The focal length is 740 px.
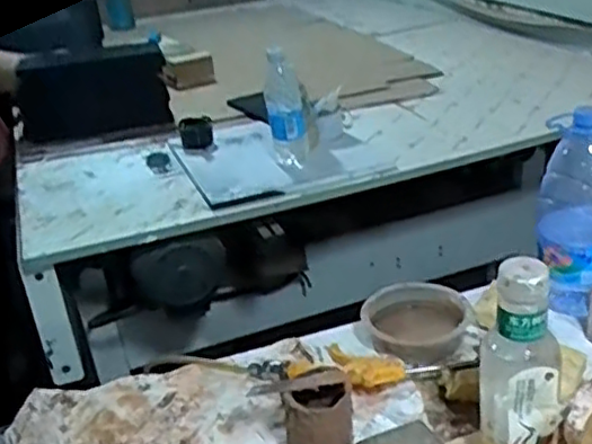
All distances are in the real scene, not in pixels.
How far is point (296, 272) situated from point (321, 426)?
101.1 centimetres

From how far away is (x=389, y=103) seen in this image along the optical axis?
159.4cm

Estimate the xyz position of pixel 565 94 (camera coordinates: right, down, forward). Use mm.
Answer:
(577, -274, 1567)

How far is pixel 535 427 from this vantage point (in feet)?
2.052

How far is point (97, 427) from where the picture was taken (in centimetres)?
77.9

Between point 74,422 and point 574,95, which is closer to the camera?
point 74,422

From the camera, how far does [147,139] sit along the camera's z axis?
4.790 feet

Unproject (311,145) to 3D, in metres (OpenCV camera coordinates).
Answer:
(0.029, -0.139, 1.354)

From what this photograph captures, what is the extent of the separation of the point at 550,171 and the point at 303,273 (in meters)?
0.895

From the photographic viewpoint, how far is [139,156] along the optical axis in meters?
1.412

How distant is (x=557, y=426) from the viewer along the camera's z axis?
633 millimetres

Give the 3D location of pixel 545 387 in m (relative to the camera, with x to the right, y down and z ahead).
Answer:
(0.207, 0.137, 0.607)

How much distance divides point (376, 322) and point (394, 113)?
72.5 cm

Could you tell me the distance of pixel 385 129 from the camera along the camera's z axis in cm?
146.8

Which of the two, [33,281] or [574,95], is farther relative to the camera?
[574,95]

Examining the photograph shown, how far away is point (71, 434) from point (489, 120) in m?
1.017

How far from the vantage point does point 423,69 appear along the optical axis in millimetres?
1796

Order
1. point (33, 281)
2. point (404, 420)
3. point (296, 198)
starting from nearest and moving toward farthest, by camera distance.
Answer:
point (404, 420) < point (33, 281) < point (296, 198)

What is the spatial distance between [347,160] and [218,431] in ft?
2.138

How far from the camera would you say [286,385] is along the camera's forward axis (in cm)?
70.0

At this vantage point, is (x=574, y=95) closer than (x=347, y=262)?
Yes

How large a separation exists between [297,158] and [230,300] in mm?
505

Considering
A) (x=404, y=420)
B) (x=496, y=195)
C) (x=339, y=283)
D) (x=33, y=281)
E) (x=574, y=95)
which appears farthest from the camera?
(x=496, y=195)
